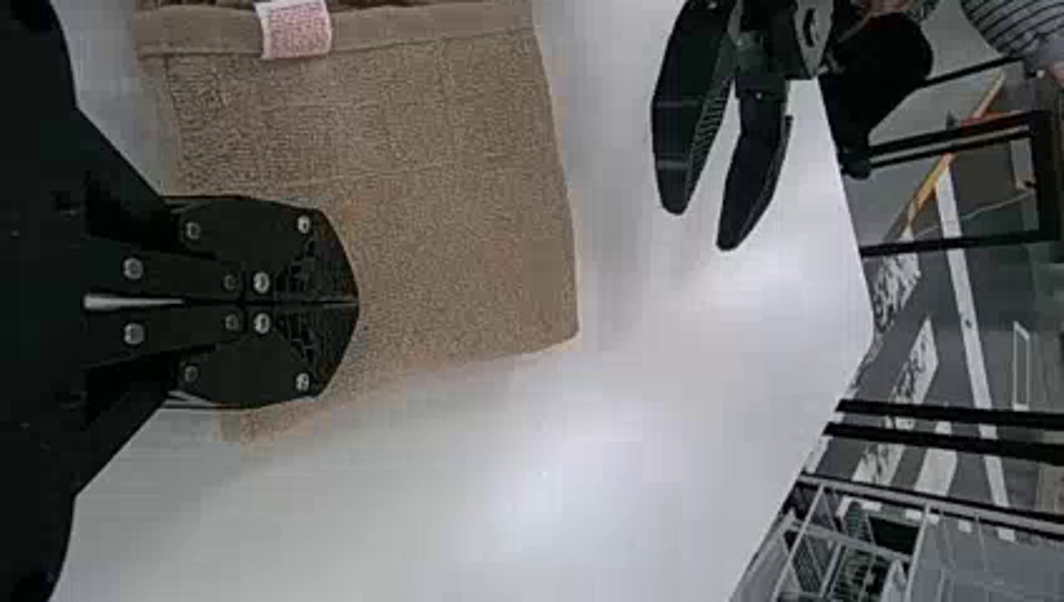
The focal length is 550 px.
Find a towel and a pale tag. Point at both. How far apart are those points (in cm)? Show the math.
Towel: pixel (452, 237), depth ~ 27.7 cm
Pale tag: pixel (294, 28), depth ~ 23.1 cm
Gap in the image plane ~ 10.4 cm
Depth gap = 27.7 - 23.1 = 4.6 cm
Distance = sqrt(gap in the image plane**2 + depth gap**2) = sqrt(10.4**2 + 4.6**2) = 11.4 cm
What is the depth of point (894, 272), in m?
3.57
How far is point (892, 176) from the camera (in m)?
3.58
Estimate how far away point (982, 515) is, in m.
1.54
